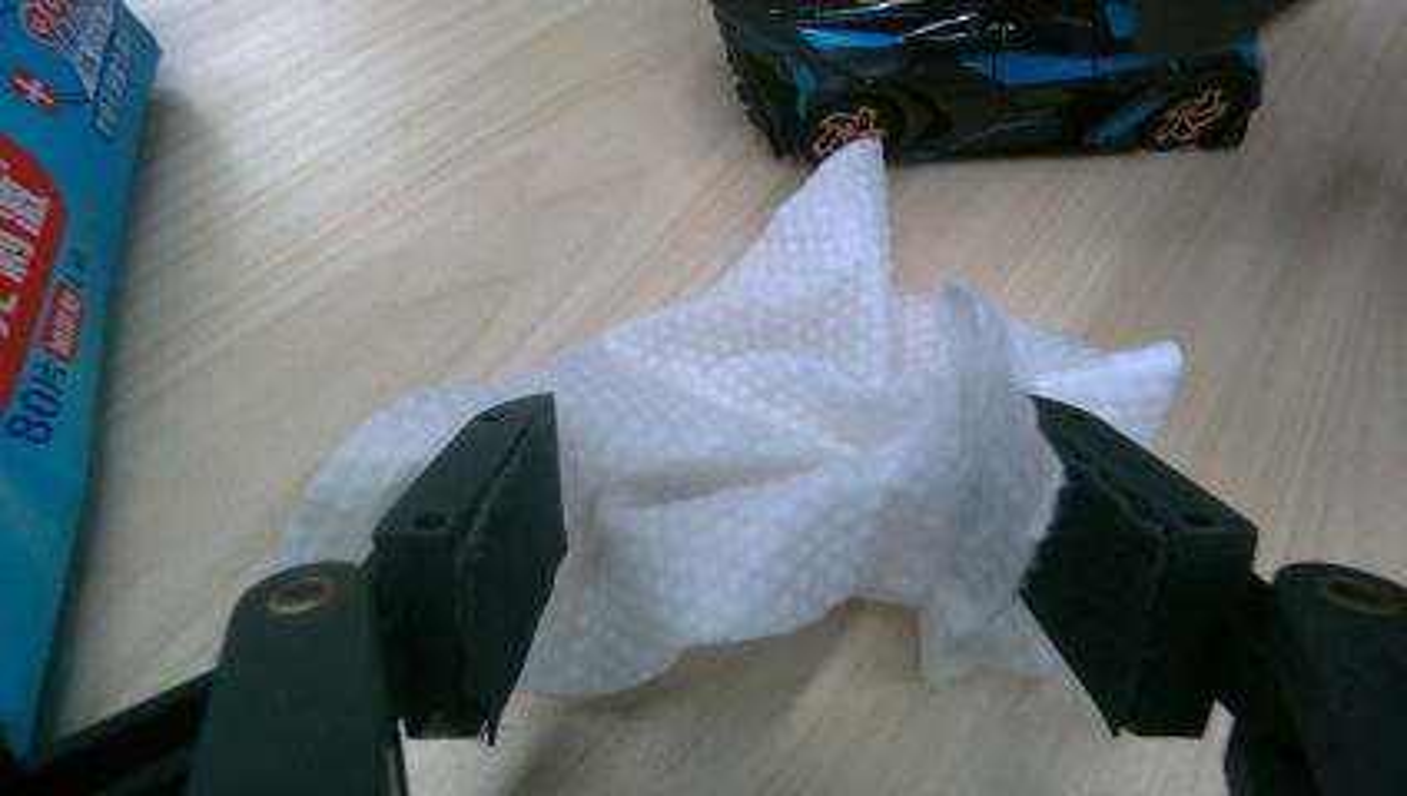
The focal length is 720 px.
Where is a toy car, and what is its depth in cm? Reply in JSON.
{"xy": [997, 77], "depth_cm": 15.8}
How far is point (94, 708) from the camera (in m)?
0.105
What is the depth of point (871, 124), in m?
0.161
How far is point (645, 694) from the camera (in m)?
0.111
